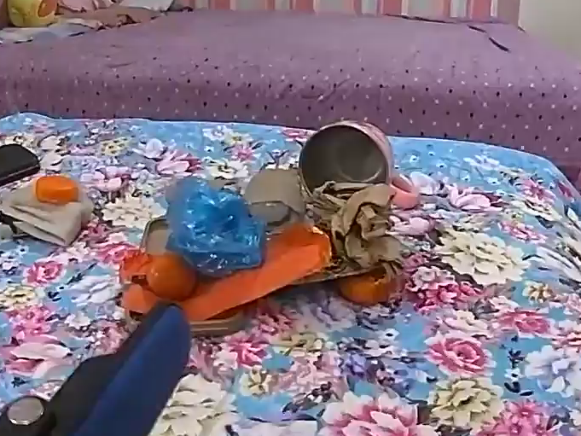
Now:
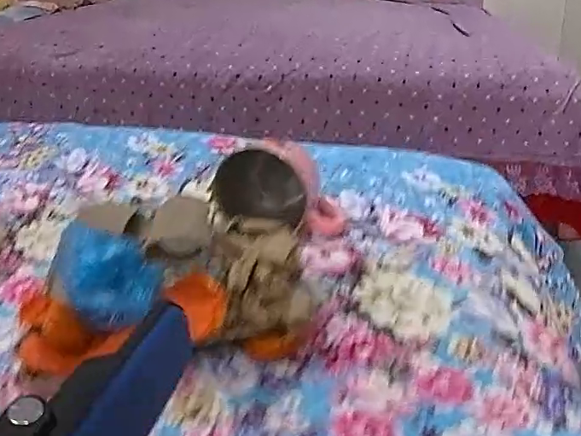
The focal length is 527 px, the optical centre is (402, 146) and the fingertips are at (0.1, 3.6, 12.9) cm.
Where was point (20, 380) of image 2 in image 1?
[124, 325]
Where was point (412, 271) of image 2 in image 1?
[484, 233]
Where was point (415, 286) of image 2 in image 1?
[488, 244]
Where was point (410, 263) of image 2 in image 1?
[482, 226]
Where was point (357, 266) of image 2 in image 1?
[436, 229]
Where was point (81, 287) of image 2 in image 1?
[197, 230]
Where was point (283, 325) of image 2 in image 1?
[382, 265]
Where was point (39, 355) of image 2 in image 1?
[144, 302]
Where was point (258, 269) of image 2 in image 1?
[361, 214]
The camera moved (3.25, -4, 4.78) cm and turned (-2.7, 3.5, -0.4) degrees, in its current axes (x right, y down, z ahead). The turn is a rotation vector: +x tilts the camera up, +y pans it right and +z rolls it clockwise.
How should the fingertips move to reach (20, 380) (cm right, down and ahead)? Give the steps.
Same point in image 1: (124, 325)
Lens distortion: too large to triangulate
Depth ≈ 22.2 cm
Right of the camera ≈ -22.1 cm
Down from the camera ≈ 13.6 cm
From the fingertips = (right, down, depth) − fingertips = (-22.1, 13.6, 22.2) − (0.1, 3.6, 12.9) = (-22.2, 10.0, 9.3) cm
Between the fingers? no
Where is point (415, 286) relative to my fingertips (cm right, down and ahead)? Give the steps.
Same point in image 1: (488, 244)
Lens distortion: small
With the camera's turn undone = (488, 244) rotated by (2.7, -3.5, 0.4) degrees = (454, 218)
Disparity in y = 218 − 286 = -68 px
Pixels from centre = 218 − 146 = 72 px
Depth = (focal length × move down − pixels from centre × move ahead) ÷ disparity = (527 × (-4) − 72 × 4.78) ÷ (-68) = (-2108 − 344.16) ÷ (-68) = -2452.16 ÷ (-68) = 36.1 cm
Right of the camera ≈ 0.8 cm
Down from the camera ≈ 9.8 cm
From the fingertips = (right, down, depth) − fingertips = (0.8, 9.8, 36.1) − (0.1, 3.6, 12.9) = (0.7, 6.2, 23.2) cm
Between the fingers? no
